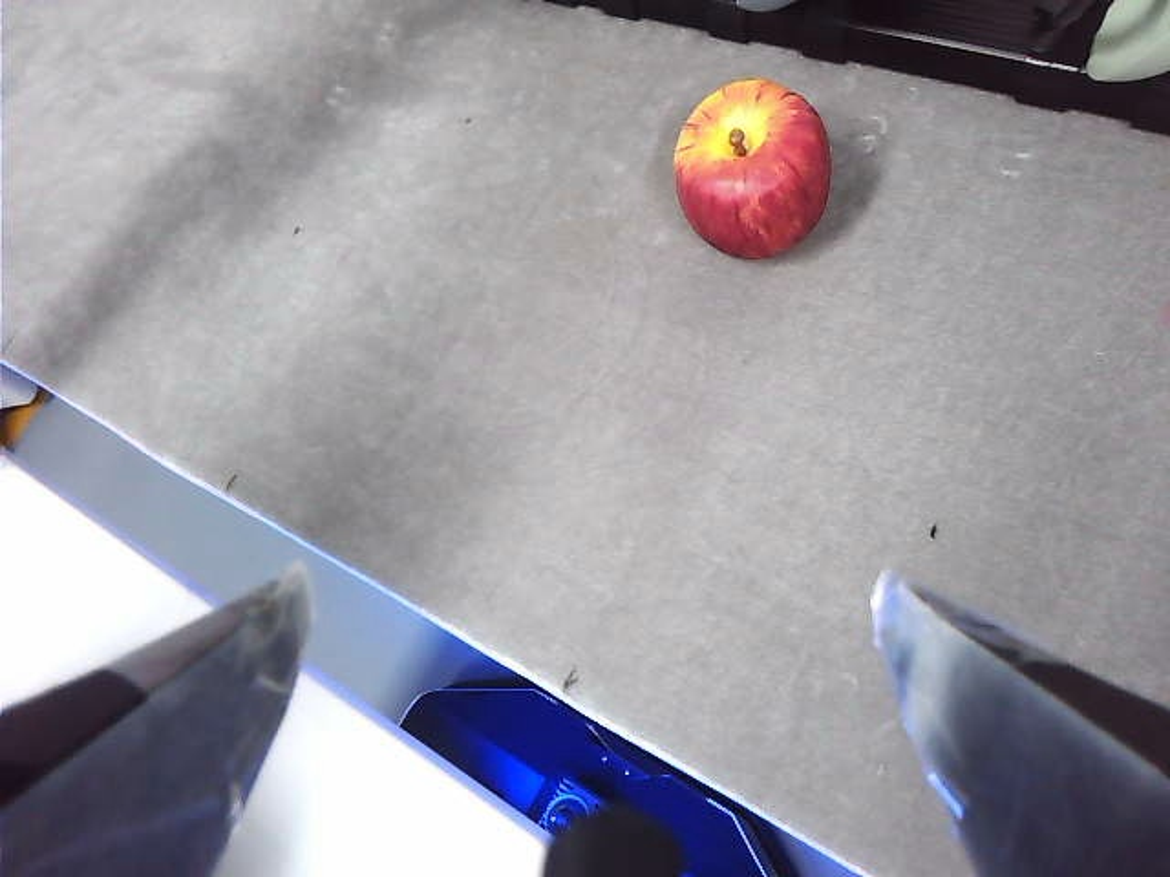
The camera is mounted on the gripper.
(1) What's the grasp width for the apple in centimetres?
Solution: 6.8 cm.
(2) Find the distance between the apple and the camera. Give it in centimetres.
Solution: 34.8 cm.
